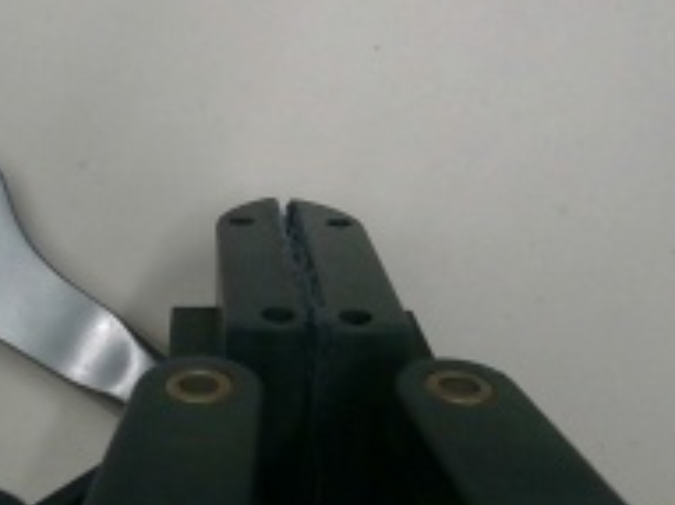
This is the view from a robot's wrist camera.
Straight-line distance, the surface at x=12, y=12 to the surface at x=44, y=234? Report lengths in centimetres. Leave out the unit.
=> 3.4
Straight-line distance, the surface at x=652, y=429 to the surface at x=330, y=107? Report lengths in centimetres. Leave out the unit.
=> 6.9
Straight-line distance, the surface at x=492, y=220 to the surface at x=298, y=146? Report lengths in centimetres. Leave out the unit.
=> 3.2
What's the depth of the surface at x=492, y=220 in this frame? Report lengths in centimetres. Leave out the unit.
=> 12.3
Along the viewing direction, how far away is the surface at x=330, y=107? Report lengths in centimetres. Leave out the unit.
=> 12.0
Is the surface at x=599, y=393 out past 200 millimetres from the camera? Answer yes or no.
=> No.
